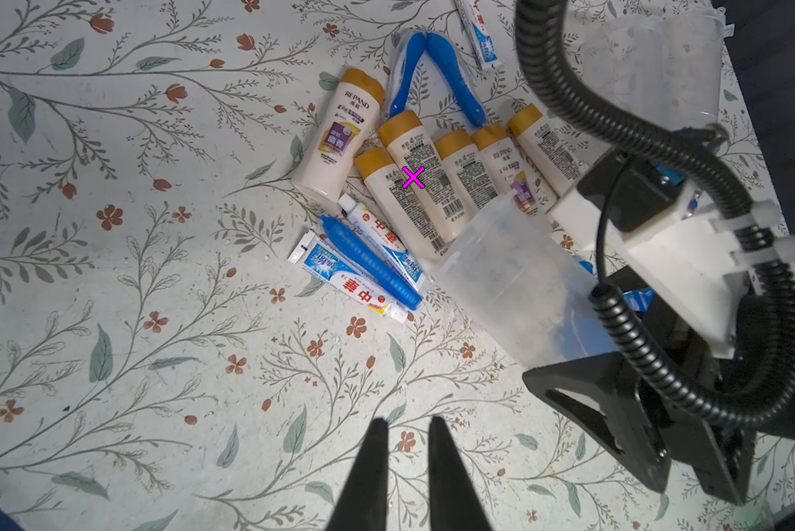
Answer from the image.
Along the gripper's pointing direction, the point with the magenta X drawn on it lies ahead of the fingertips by 9.2 in.
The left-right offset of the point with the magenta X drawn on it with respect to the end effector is 0.4 in to the right.
